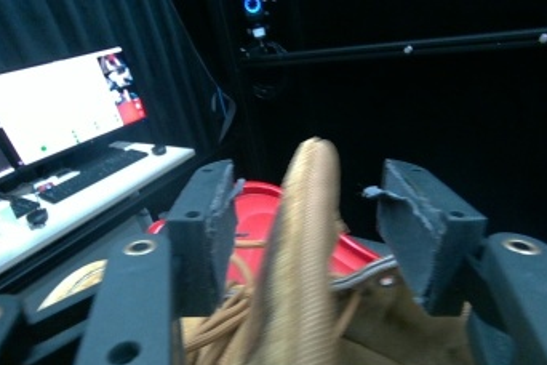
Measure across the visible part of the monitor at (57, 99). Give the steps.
True size ≈ 35.2 cm
Edges: (46, 65), (74, 146)
Size in pixels = √((74 - 46)² + (146 - 65)²) = 86 px
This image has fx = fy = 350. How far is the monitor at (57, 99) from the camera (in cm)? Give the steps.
Depth = focal length · true size / size in pixels = 350 · 35.2 / 86 = 143.3 cm
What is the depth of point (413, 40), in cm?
107.4
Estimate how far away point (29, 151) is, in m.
1.433
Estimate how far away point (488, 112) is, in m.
1.062
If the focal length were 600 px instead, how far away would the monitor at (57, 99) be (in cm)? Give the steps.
Depth = focal length · true size / size in pixels = 600 · 35.2 / 86 = 245.6 cm
